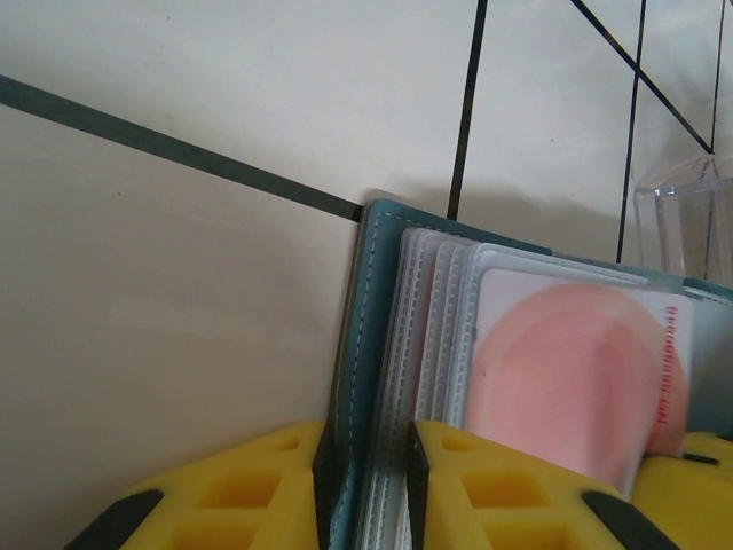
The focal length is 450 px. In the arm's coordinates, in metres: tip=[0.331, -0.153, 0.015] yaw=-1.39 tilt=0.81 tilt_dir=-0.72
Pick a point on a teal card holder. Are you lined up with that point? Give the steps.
Teal card holder: at (369, 345)
Spot straight below the gripper: (371, 442)
Error right in the picture ≈ 0.003 m
Error up in the picture ≈ 0.020 m
Picture right, in the arm's axes = (cos(yaw), sin(yaw)) = (cos(-1.39), sin(-1.39)) = (0.180, -0.984)
Picture up, in the arm's axes = (-sin(yaw), cos(yaw)) = (0.984, 0.180)
Move = error right × picture right + error up × picture up = 0.003 × (0.180, -0.984) + 0.020 × (0.984, 0.180) = (0.020, 0.001) m
New position = tip + move = (0.331, -0.153) + (0.020, 0.001) = (0.351, -0.152) m
Distance to move = √(0.020² + 0.001²) = 0.02002 m
Lined up (within 0.02 m)? 0.02002 ≥ 0.02, so no
